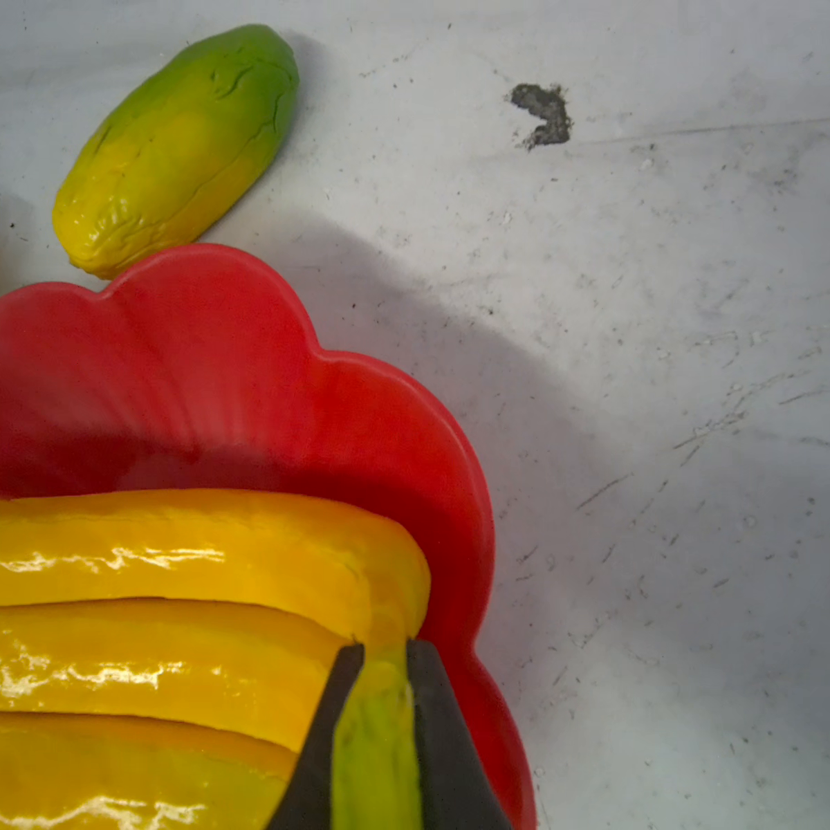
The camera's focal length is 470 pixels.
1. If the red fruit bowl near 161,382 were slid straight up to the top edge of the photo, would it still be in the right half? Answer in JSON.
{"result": "no"}
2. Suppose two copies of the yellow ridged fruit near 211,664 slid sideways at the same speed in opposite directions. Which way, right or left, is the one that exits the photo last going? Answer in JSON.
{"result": "right"}
